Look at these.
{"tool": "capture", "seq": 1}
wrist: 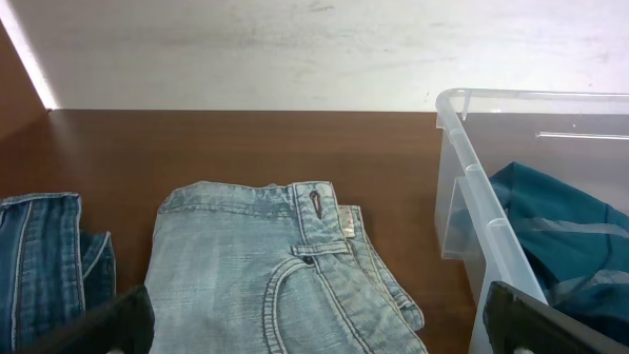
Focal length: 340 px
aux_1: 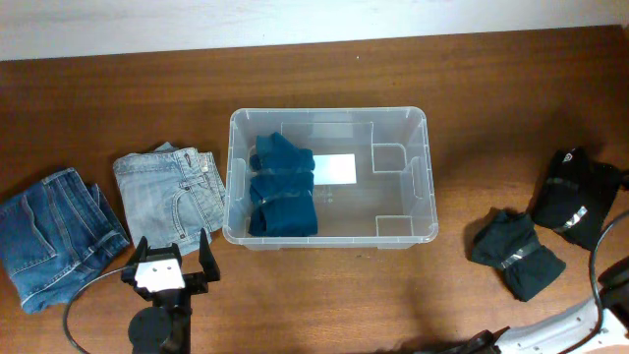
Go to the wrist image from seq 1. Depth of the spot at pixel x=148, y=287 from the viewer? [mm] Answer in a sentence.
The spot at pixel x=148, y=287 sits about 258mm away.
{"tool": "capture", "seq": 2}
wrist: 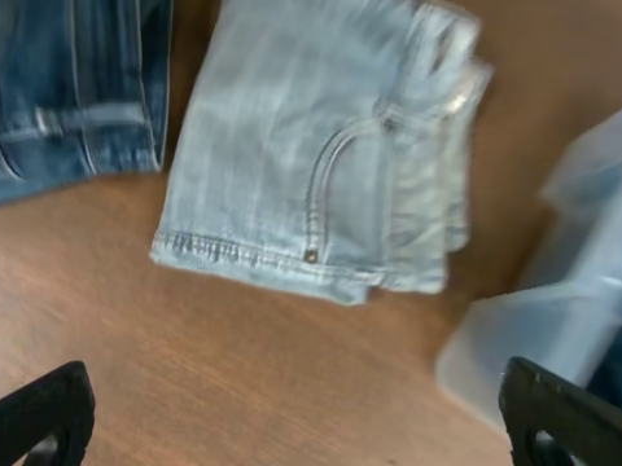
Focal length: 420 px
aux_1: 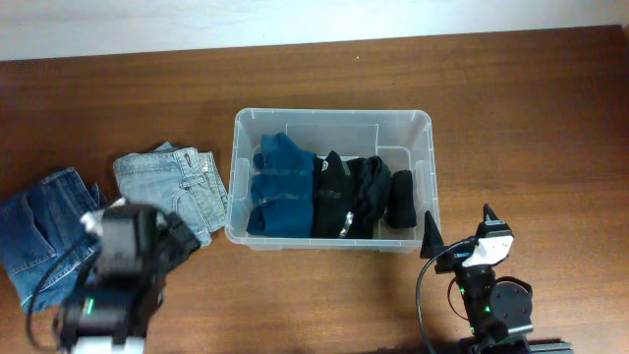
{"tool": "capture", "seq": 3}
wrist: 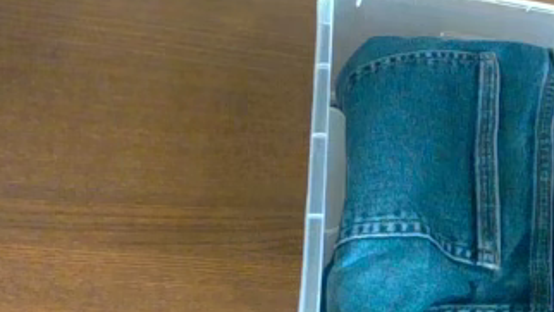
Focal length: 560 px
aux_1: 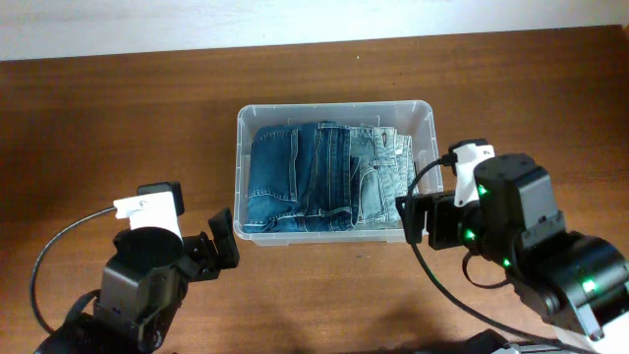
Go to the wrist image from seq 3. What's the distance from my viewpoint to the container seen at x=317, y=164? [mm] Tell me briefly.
Estimated at 318mm.
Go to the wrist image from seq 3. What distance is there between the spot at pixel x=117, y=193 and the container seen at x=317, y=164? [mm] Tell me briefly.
About 192mm.
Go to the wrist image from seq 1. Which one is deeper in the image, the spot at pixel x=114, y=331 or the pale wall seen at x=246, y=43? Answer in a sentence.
The pale wall seen at x=246, y=43 is deeper.
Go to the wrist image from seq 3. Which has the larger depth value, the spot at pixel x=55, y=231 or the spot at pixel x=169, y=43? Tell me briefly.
the spot at pixel x=169, y=43
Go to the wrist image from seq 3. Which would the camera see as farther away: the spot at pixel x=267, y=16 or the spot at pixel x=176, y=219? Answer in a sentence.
It would be the spot at pixel x=267, y=16.
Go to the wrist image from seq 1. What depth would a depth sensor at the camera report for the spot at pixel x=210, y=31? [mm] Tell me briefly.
Somewhere near 571mm.
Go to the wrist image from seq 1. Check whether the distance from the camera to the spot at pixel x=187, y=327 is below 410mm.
Yes.
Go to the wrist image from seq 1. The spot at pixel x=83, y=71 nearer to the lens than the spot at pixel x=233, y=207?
No.
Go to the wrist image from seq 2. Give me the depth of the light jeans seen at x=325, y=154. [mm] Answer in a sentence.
The depth is 278mm.
